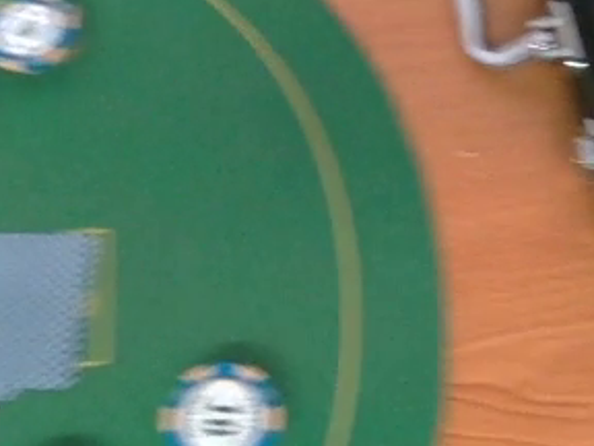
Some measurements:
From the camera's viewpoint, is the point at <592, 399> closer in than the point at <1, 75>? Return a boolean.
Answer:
true
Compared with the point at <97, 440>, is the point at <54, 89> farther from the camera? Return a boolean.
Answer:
true
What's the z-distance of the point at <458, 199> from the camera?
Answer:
roughly 13.1 inches
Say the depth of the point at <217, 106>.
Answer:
roughly 14.1 inches
